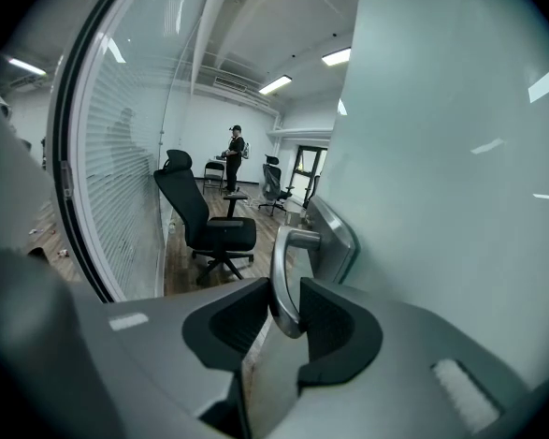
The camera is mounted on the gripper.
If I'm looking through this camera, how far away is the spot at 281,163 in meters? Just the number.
4.24
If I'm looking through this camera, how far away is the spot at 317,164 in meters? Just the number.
3.46
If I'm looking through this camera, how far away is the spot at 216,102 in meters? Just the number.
2.98
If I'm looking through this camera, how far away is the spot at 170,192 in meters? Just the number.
0.83
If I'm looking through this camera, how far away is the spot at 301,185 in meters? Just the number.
3.99
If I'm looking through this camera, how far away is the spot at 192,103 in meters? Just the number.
2.71
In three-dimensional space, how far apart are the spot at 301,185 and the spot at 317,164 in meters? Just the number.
0.79
